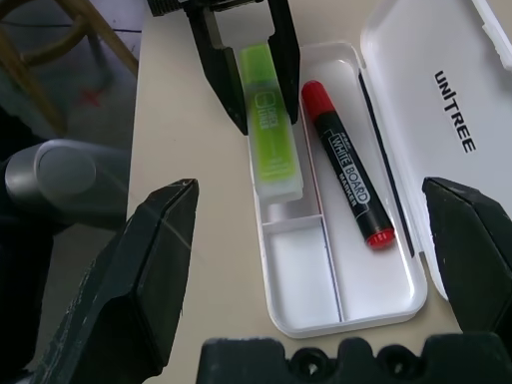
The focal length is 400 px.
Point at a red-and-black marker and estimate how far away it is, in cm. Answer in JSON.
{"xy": [374, 224], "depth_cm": 22.4}
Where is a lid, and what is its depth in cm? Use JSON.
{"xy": [463, 118], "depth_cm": 20.6}
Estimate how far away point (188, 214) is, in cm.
10.9
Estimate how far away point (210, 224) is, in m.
0.247
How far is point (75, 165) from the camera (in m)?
0.421
